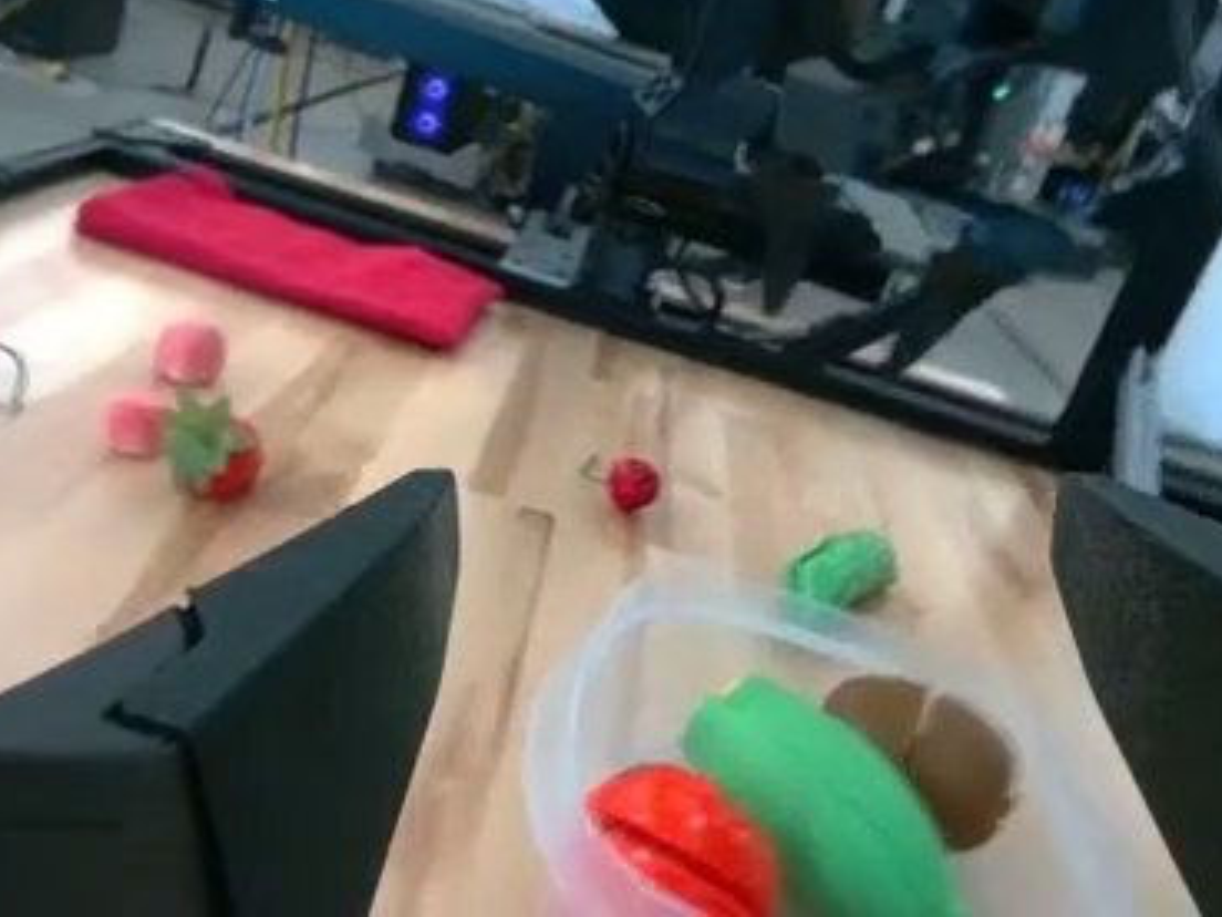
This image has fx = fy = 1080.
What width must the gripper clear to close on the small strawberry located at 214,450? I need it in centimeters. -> About 3.7 centimeters, judging by the image.
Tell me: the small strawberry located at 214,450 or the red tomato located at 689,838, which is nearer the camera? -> The closer one is the red tomato.
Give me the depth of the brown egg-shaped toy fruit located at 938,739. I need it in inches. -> Its depth is about 14.0 inches.
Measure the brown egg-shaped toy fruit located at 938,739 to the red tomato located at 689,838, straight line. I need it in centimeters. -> That's roughly 12.0 centimeters.
